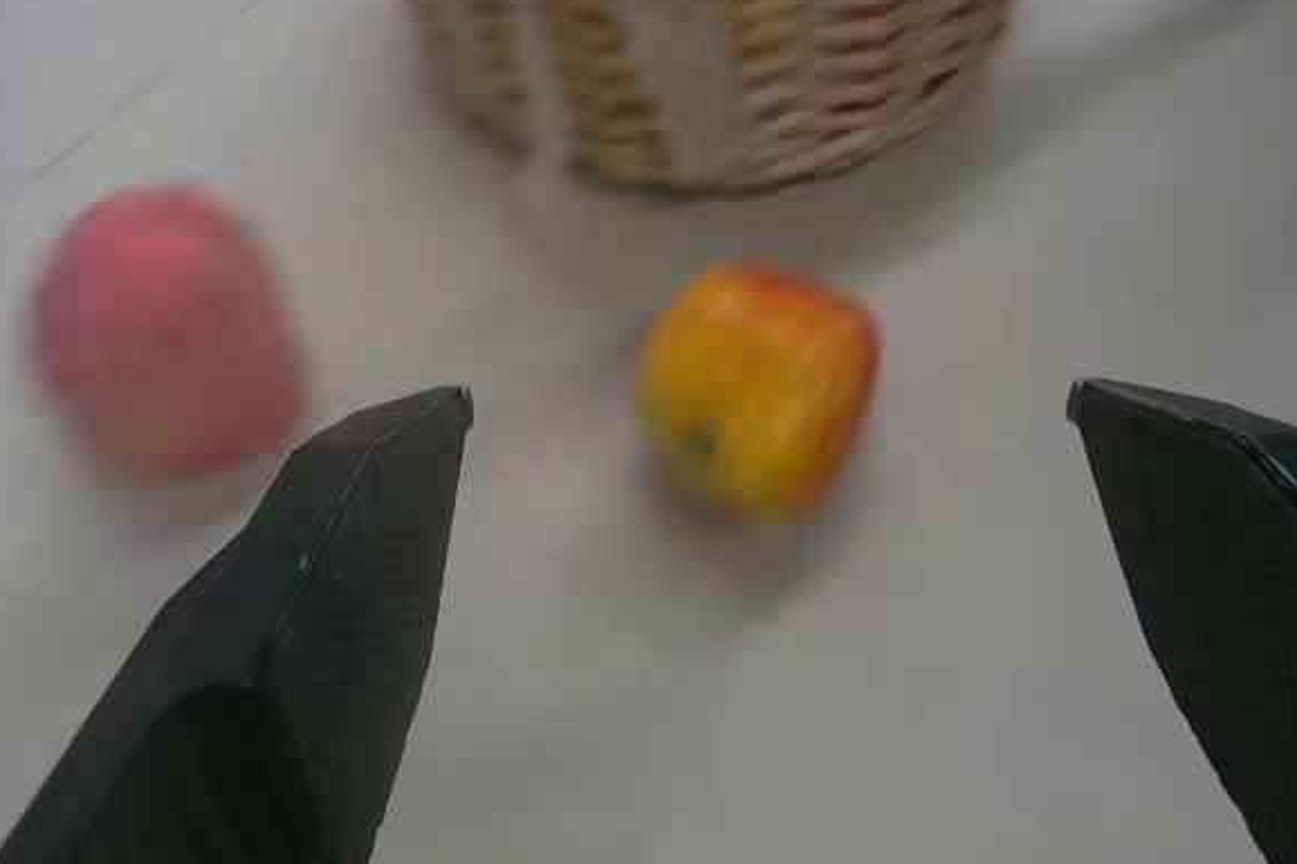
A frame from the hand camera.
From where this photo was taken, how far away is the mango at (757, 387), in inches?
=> Approximately 6.9 in.
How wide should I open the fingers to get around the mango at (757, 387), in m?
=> Approximately 0.048 m.
